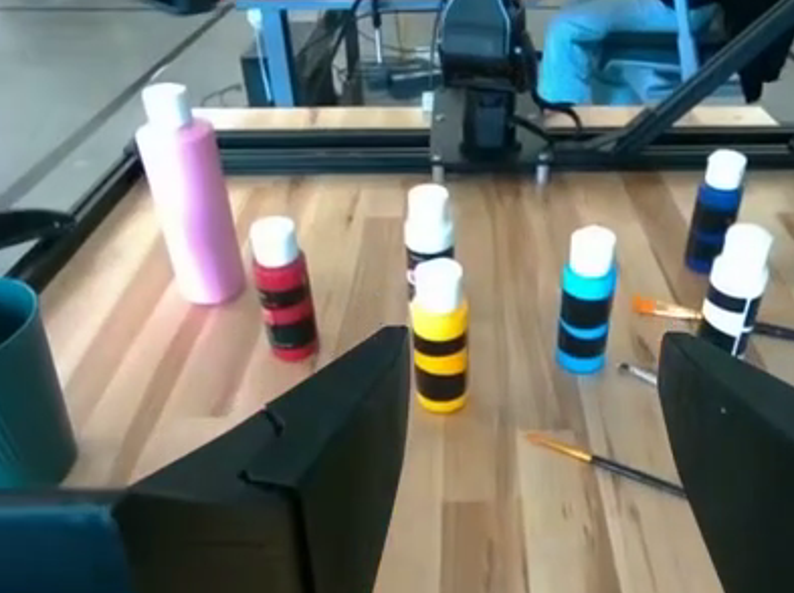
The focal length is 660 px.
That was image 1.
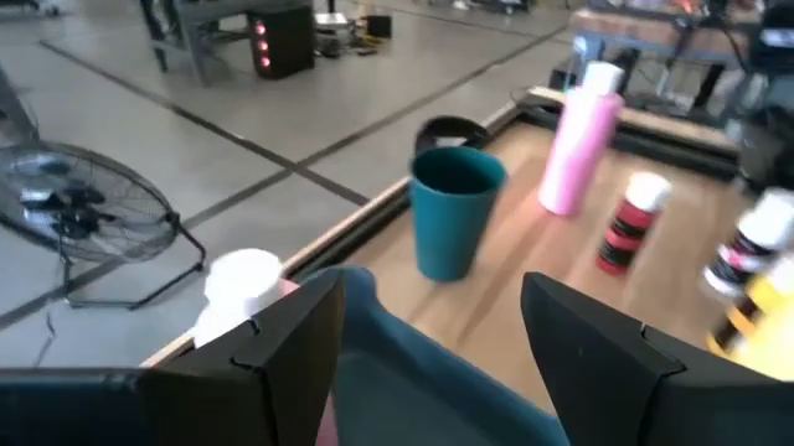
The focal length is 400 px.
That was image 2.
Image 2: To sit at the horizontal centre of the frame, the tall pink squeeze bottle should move left.
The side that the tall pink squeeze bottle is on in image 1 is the left.
